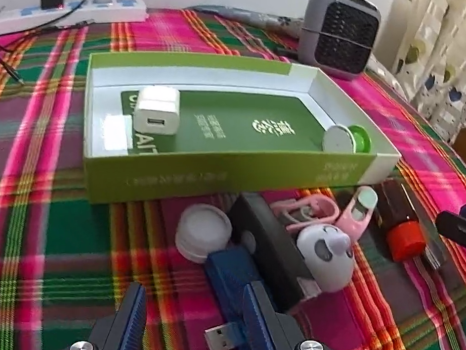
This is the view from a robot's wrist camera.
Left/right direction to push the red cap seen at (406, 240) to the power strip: left.
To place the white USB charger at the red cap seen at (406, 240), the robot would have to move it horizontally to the right in the image.
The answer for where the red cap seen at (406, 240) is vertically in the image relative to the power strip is down.
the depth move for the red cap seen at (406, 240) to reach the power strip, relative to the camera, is farther
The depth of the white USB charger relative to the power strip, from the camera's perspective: closer.
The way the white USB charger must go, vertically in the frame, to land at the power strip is up.
